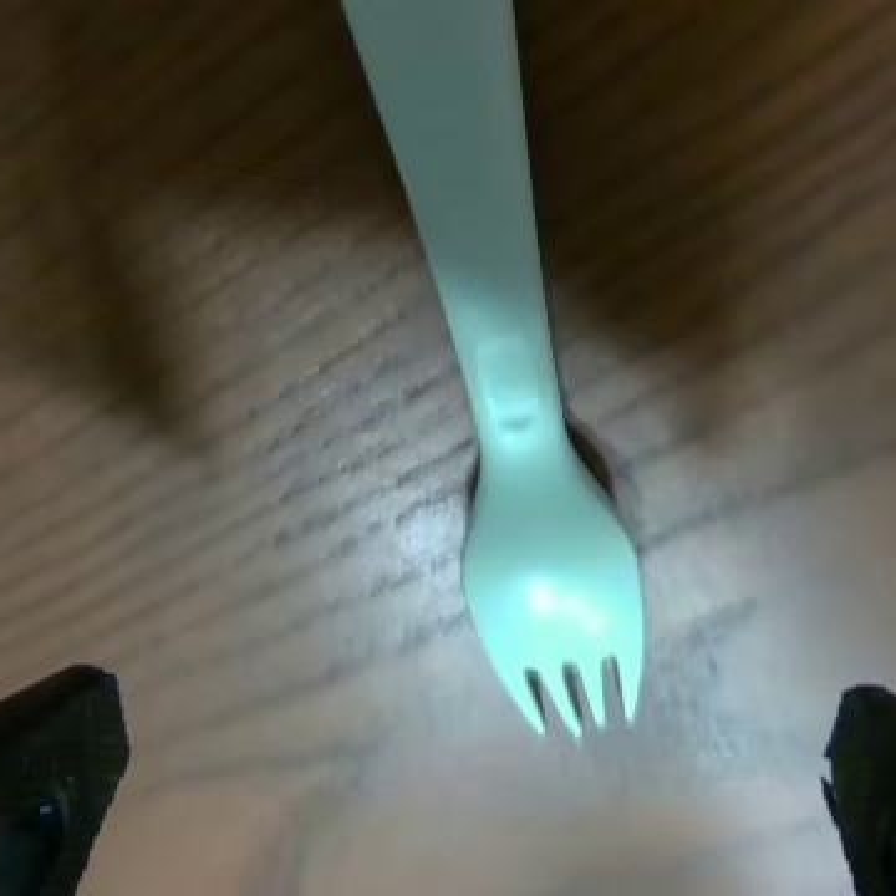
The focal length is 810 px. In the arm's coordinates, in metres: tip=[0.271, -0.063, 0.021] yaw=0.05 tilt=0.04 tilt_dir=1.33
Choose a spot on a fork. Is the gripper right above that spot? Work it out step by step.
Fork: pixel (553, 588)
Where the gripper would land: (468, 600)
Error right in the picture: about 0.013 m
Error up in the picture: about 0.003 m
Picture right, in the arm's axes = (cos(yaw), sin(yaw)) = (cos(0.05), sin(0.05)) = (0.999, 0.050)
Picture up, in the arm's axes = (-sin(yaw), cos(yaw)) = (-0.050, 0.999)
Move = error right * picture right + error up * picture up = 0.013 * (0.999, 0.050) + 0.003 * (-0.050, 0.999) = (0.013, 0.004) m
New position = tip + move = (0.271, -0.063) + (0.013, 0.004) = (0.284, -0.059) m
Distance to move = sqrt(0.013^2 + 0.004^2) = 0.014 m
Lined up (within 0.02 m)? 0.014 < 0.02, so yes
